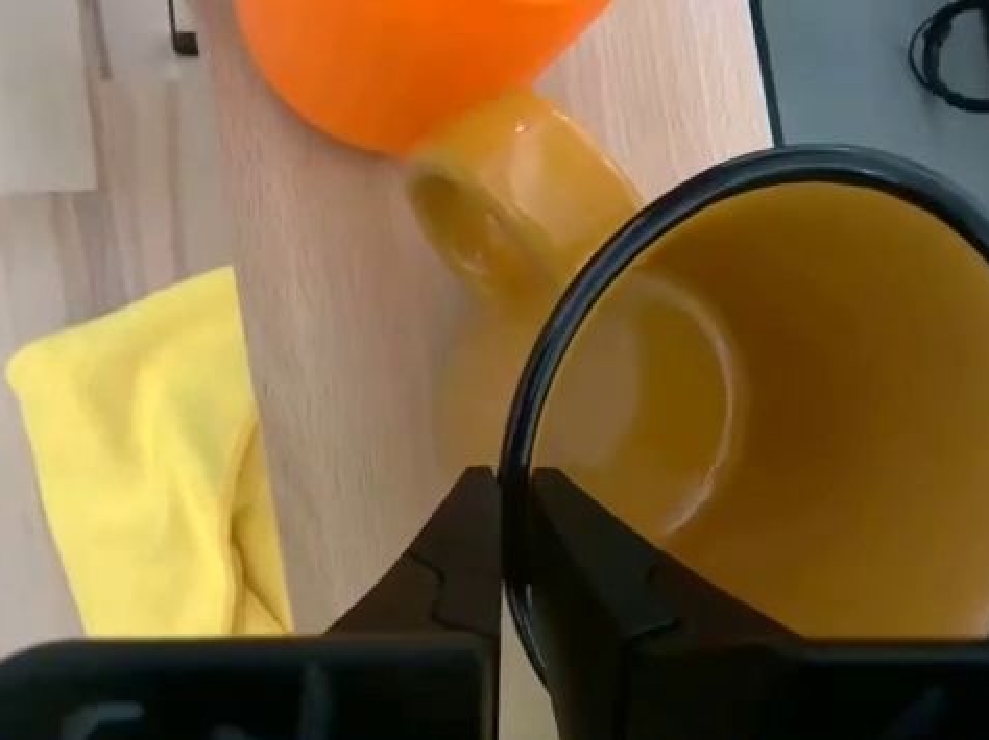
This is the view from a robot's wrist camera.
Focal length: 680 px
Q: Estimate the left/right move needed to align the gripper with the amber mug located at x=773, y=342. (in cm) Answer in a sentence.
A: My estimate is 5.7 centimeters to the right.
Q: Before grasping the orange mug located at x=378, y=65, what lateral and vertical alignment move is needed (cm)? Answer in a sentence.
A: Jog 2.9 centimeters to the left and 6.8 centimeters up.
Q: Along the line the hand is pointing, how far ahead of the fingertips does the orange mug located at x=378, y=65 lie (cm)? Tell me briefly.
A: Around 6.9 centimeters forward.
Q: Teleop check — nudging the hand 2 centimeters forward, would it still be short of the amber mug located at x=773, y=342?
A: Yes.
